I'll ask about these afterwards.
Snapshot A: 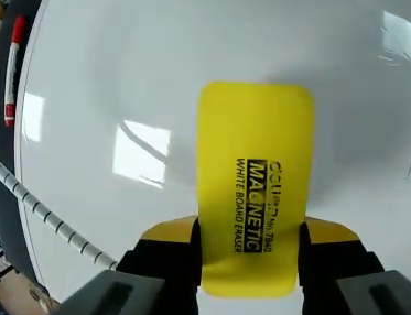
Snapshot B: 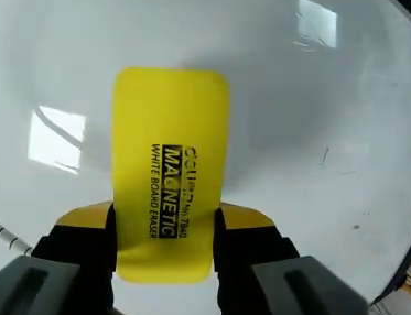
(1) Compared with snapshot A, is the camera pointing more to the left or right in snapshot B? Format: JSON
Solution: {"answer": "right"}
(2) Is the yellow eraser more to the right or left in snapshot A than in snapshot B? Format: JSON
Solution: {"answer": "right"}
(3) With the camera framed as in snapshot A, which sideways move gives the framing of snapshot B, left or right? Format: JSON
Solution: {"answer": "right"}
